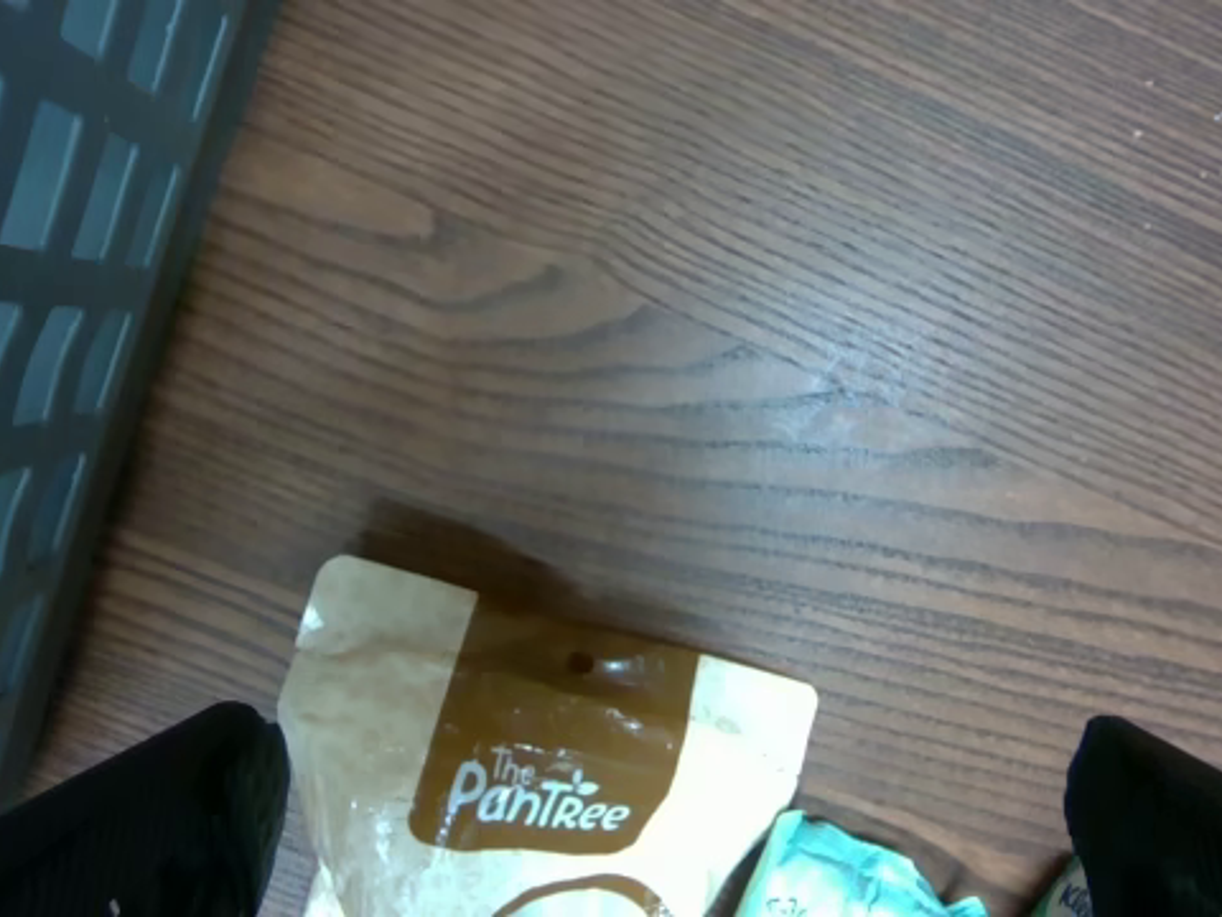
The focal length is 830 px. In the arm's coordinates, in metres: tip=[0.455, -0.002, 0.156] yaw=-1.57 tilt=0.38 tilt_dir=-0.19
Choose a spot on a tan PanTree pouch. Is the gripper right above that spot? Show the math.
Tan PanTree pouch: at (548, 762)
Spot straight below the gripper: (622, 527)
Offset right in the picture ≈ -0.020 m
Offset up in the picture ≈ -0.060 m
Picture right, in the arm's axes = (cos(yaw), sin(yaw)) = (cos(-1.57), sin(-1.57)) = (0.001, -1.000)
Picture up, in the arm's axes = (-sin(yaw), cos(yaw)) = (1.000, 0.001)
Move = offset right × picture right + offset up × picture up = -0.020 × (0.001, -1.000) + (-0.060) × (1.000, 0.001) = (-0.060, 0.020) m
Target = tip + move = (0.455, -0.002) + (-0.060, 0.020) = (0.395, 0.018) m
Distance to move = √((-0.060)² + 0.020²) = 0.063 m
Lined up (within 0.02 m)? 0.063 ≥ 0.02, so no
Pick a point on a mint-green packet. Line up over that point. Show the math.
Mint-green packet: at (826, 874)
Spot straight below the gripper: (622, 527)
Offset right in the picture ≈ 0.063 m
Offset up in the picture ≈ -0.106 m
Picture right, in the arm's axes = (cos(yaw), sin(yaw)) = (cos(-1.57), sin(-1.57)) = (0.001, -1.000)
Picture up, in the arm's axes = (-sin(yaw), cos(yaw)) = (1.000, 0.001)
Move = offset right × picture right + offset up × picture up = 0.063 × (0.001, -1.000) + (-0.106) × (1.000, 0.001) = (-0.106, -0.063) m
Target = tip + move = (0.455, -0.002) + (-0.106, -0.063) = (0.349, -0.065) m
Distance to move = √((-0.106)² + (-0.063)²) = 0.123 m
Lined up to begin with (within 0.02 m)? 0.123 ≥ 0.02, so no
